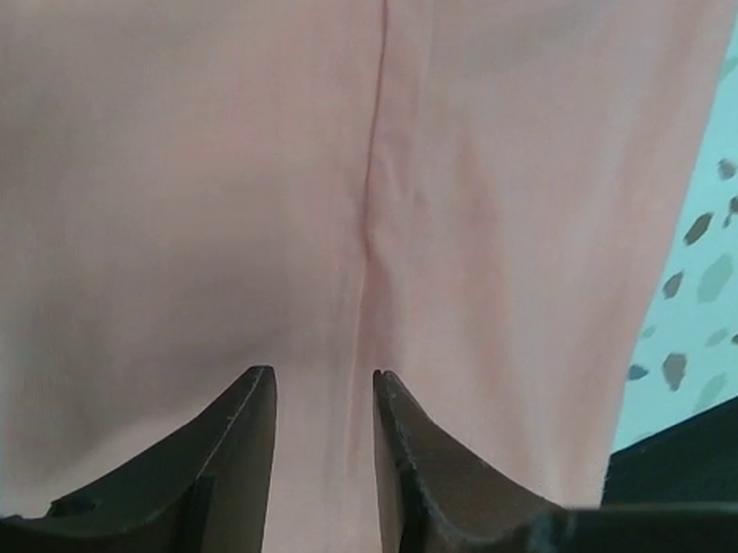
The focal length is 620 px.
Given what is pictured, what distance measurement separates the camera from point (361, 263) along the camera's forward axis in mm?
179

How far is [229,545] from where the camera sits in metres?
0.090

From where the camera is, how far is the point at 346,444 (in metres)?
0.201

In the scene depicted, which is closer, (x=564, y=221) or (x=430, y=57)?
(x=430, y=57)

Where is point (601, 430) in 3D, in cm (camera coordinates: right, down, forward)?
(9.3, 6.2, 24.7)

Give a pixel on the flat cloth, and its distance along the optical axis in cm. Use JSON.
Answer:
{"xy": [316, 131], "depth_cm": 16.1}

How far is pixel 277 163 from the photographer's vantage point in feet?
0.524

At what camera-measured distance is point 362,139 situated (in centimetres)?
16.7

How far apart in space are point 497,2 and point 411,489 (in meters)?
0.138

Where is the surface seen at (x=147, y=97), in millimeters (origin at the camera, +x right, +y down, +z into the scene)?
(-52, -42, 143)

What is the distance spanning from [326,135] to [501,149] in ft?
0.182

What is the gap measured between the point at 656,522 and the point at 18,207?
5.84 inches

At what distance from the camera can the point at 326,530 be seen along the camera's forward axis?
21.1cm

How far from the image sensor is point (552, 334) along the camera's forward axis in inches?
8.58

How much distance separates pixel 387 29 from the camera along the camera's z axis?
159mm

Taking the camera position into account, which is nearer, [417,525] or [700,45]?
[417,525]

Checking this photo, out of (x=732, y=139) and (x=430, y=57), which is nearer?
(x=430, y=57)
